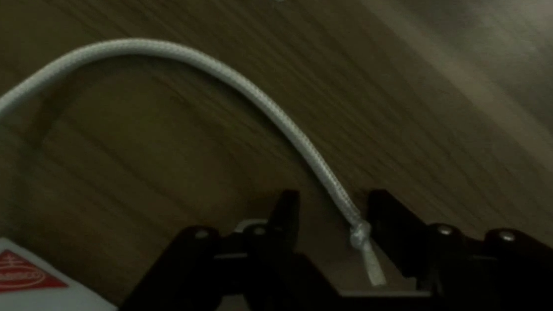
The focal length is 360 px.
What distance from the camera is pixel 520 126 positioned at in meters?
0.167

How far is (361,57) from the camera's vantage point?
15.6 cm

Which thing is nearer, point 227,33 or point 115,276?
point 227,33

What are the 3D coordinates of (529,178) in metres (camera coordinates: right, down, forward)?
(0.119, 0.011, 0.174)

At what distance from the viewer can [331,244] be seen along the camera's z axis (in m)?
0.177

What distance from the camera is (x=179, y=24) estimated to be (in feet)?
0.490

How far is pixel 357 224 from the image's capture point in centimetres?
17.1

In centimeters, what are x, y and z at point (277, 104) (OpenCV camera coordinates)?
(0.0, -2.2, 15.9)

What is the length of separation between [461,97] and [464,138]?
0.061ft

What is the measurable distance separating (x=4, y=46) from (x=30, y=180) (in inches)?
2.26

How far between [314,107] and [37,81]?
11.5cm

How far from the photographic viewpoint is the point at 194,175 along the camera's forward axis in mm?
165

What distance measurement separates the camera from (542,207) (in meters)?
0.178

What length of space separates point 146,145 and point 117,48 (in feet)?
0.137

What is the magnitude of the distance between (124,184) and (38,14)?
0.077 m

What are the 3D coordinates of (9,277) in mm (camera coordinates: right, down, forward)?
(-111, 51, 148)

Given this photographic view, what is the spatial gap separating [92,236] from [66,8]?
0.100m

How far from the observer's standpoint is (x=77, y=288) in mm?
164

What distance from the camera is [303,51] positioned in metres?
0.154
